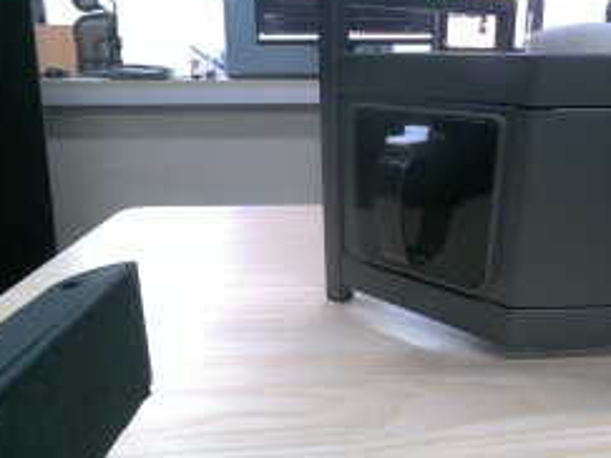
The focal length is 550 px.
What depth does the camera see point x=49, y=117 at (feet)?
5
Estimate the distance from the camera to point x=300, y=164. Measure in feet.
5
is point x=365, y=376 more distant from the lens than point x=172, y=139
nope
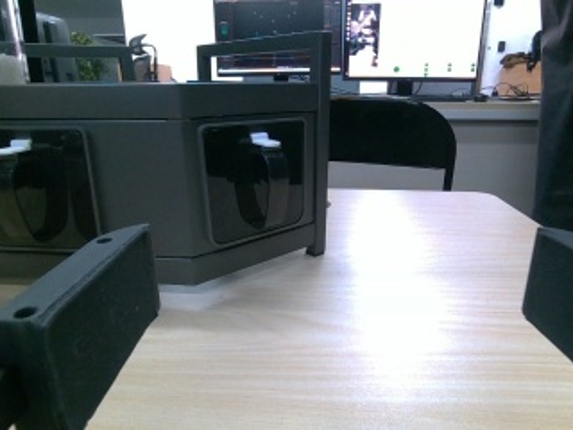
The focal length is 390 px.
Estimate the distance from the camera to point x=163, y=20. Measure in feet.
9
is point x=518, y=61 more distant from the lens than point x=360, y=334
yep
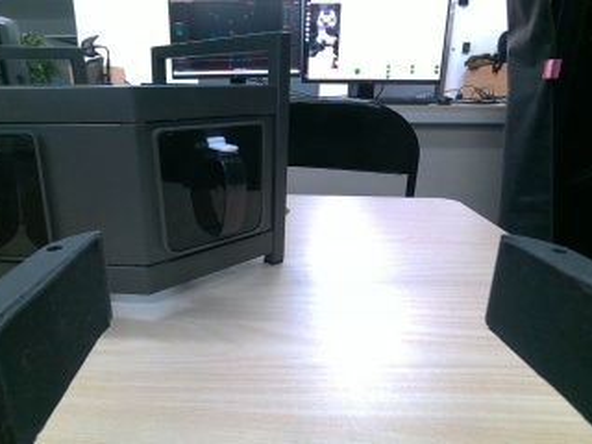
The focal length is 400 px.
Estimate the distance from the camera to point x=481, y=272. Measure in feet.
1
is point x=433, y=407 more distant from the lens than point x=357, y=161
nope
